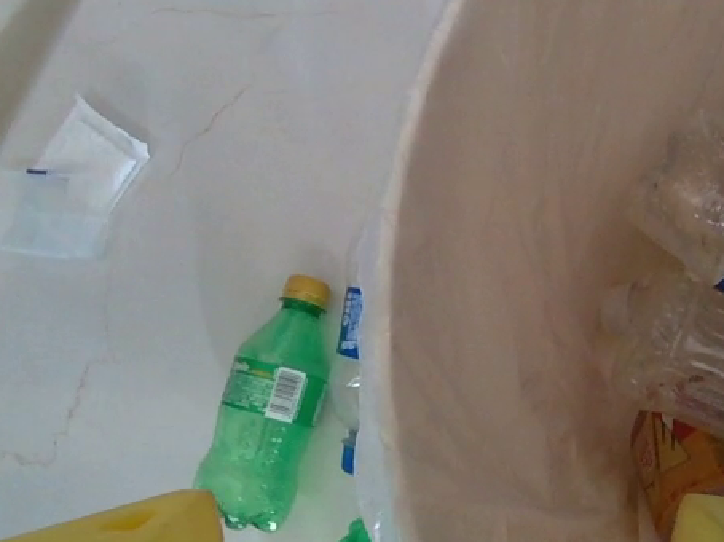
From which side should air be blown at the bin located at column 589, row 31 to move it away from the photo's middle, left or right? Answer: left
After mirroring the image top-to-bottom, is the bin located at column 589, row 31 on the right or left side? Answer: right
